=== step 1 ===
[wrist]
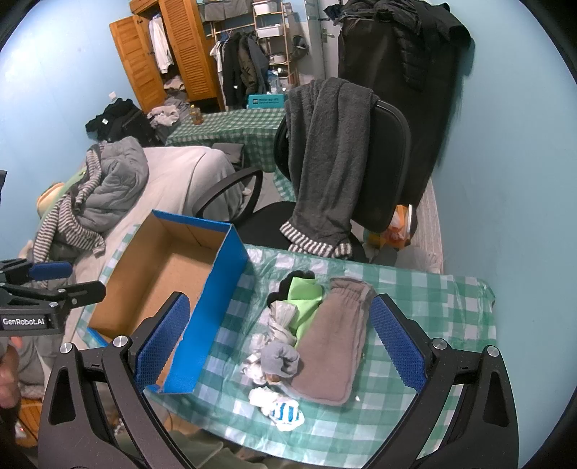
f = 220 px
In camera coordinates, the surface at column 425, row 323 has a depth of 325 mm.
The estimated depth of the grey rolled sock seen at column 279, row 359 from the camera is 268 mm.
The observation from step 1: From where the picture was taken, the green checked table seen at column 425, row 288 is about 364 mm away.
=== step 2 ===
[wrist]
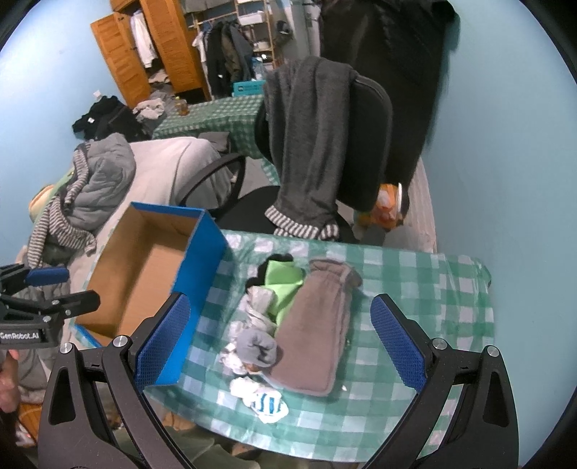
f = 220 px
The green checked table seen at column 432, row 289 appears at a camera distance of 328 mm.
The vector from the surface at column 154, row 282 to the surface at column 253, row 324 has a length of 265 mm.
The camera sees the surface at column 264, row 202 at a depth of 798 mm.
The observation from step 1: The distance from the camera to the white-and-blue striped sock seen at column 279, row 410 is 251 mm.
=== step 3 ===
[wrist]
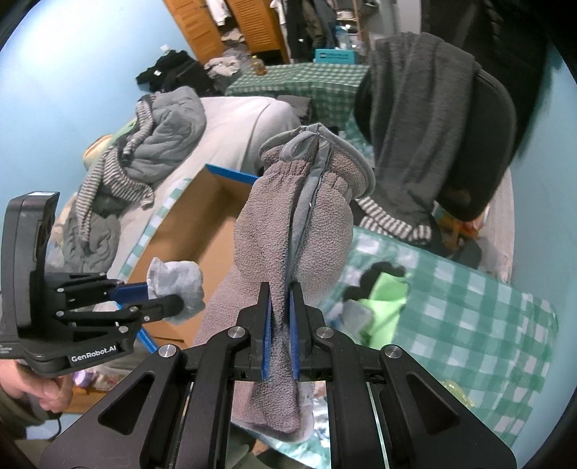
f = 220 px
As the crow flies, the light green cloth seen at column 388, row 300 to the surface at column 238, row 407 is 247 mm.
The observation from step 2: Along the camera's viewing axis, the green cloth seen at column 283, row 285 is 358 mm out.
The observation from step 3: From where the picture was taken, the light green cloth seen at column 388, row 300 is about 275 mm away.
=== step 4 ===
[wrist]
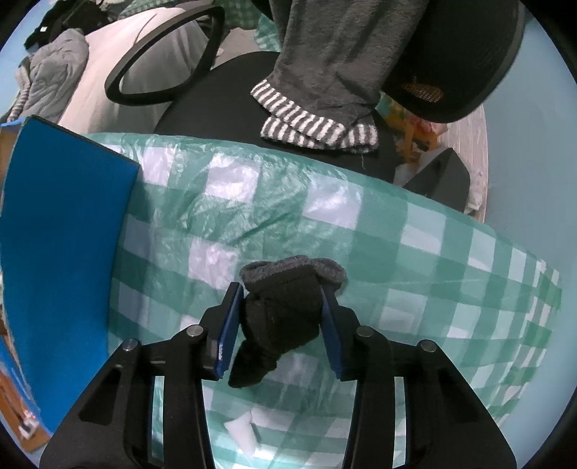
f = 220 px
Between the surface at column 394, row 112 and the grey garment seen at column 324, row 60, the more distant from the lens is the surface at column 394, row 112.
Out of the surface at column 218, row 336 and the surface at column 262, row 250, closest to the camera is the surface at column 218, row 336.
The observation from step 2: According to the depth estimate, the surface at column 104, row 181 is 885 mm from the camera.
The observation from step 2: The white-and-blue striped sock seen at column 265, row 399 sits 249 mm from the camera.
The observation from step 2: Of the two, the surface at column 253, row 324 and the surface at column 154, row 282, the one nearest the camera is the surface at column 253, row 324.
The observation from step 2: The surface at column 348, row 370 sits 291 mm from the camera.
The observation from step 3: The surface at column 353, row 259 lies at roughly 340 mm from the camera.
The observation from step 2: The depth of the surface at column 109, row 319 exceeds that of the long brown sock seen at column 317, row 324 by 76 mm.
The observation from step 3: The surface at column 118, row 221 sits 1029 mm from the camera.
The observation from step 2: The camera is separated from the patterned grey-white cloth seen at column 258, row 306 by 329 mm.
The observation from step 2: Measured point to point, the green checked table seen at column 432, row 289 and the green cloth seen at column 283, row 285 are 277 mm apart.
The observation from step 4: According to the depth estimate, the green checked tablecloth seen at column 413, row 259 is 135 mm from the camera.
